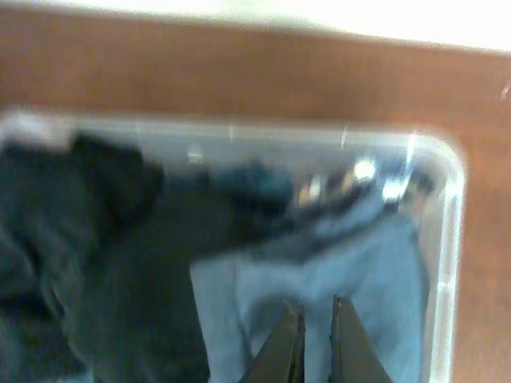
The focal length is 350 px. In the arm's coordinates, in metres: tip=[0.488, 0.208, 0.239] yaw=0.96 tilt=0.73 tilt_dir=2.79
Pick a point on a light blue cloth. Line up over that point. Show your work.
Light blue cloth: pixel (323, 273)
Going straight down, the gripper lands at: (362, 298)
Error right in the picture ≈ -0.015 m
Error up in the picture ≈ 0.018 m
Picture right, in the arm's axes = (cos(yaw), sin(yaw)) = (cos(0.96), sin(0.96)) = (0.574, 0.819)
Picture up, in the arm's axes = (-sin(yaw), cos(yaw)) = (-0.819, 0.574)
Move = error right * picture right + error up * picture up = -0.015 * (0.574, 0.819) + 0.018 * (-0.819, 0.574) = (-0.023, -0.002) m
Target = tip + move = (0.488, 0.208) + (-0.023, -0.002) = (0.465, 0.206) m
Length of the move = sqrt((-0.023)^2 + (-0.002)^2) = 0.023 m
Lined up before the move (within 0.02 m)? 0.023 >= 0.02, so no
